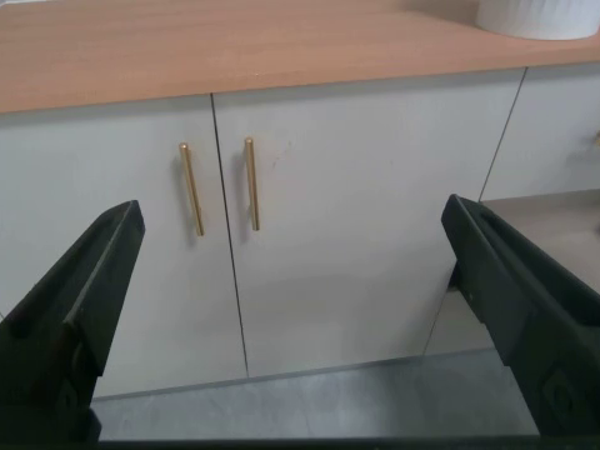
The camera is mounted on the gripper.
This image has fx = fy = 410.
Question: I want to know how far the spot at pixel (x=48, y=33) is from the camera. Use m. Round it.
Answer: 0.58 meters

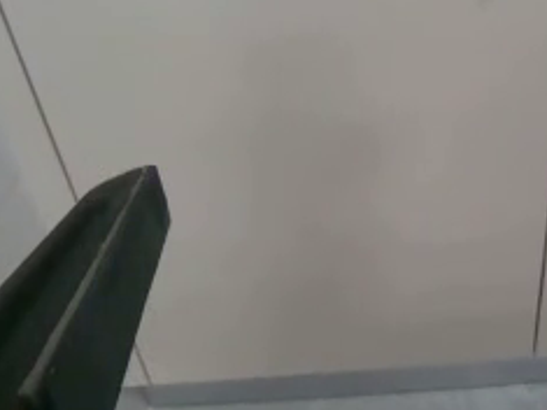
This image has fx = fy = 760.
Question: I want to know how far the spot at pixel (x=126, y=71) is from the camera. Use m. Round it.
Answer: 0.56 meters

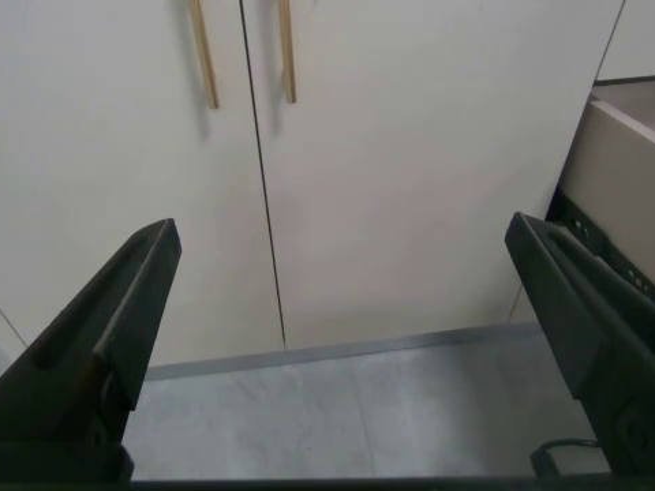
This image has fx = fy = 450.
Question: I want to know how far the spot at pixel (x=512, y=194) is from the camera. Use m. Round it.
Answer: 0.63 meters

